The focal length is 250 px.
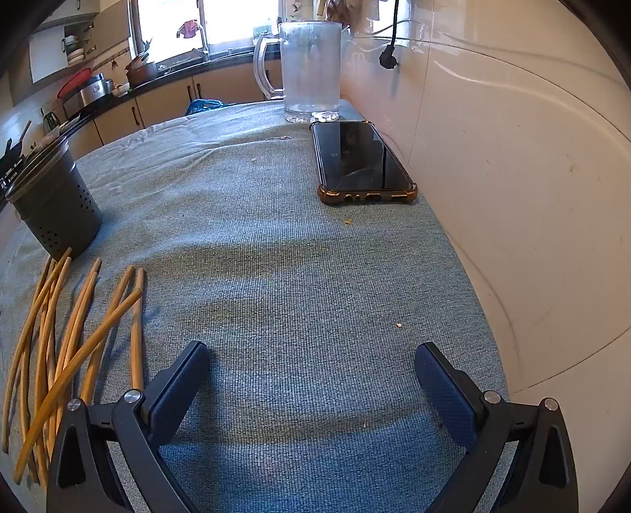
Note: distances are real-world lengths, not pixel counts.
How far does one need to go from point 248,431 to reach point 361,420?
47 millimetres

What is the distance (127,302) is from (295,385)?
10.3 cm

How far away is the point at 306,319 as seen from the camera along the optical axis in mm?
115

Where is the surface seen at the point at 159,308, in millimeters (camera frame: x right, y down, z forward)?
(-88, 28, 116)

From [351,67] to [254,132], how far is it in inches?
26.38

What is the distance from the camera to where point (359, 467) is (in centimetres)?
7.0

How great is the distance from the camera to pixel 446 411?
6.7 centimetres

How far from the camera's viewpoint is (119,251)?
0.476 feet

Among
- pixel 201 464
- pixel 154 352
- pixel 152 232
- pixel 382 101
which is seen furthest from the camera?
pixel 382 101

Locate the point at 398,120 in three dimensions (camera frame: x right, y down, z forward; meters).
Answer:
(0.177, -0.292, 0.443)

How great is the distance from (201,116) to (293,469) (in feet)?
1.542

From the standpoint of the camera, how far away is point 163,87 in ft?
2.907

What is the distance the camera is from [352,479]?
0.067 metres

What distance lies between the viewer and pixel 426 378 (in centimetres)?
8.7

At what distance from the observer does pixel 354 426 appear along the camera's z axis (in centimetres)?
8.2

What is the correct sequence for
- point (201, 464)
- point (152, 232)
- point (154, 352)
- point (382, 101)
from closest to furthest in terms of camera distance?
point (201, 464), point (154, 352), point (152, 232), point (382, 101)

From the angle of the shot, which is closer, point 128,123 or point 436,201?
point 436,201

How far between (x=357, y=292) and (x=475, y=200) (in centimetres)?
25.9

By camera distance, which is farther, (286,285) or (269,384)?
(286,285)

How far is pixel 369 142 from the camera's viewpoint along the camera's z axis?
0.223 m

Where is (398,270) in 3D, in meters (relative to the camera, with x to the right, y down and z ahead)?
(0.047, 0.007, 0.135)

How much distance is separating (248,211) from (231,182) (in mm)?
48

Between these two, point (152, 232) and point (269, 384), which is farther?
point (152, 232)
